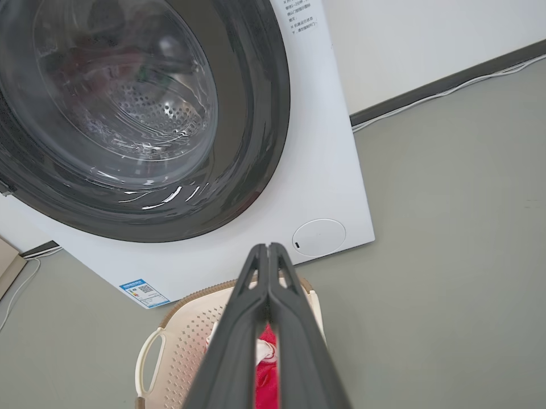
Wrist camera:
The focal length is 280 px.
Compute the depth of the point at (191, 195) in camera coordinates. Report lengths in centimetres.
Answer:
46.4
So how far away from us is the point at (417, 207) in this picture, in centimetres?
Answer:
60.6
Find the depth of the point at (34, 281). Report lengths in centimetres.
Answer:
108.2
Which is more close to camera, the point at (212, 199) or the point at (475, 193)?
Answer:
point at (212, 199)
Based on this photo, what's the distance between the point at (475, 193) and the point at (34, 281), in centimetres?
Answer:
151.5
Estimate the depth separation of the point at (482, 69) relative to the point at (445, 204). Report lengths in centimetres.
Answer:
23.1
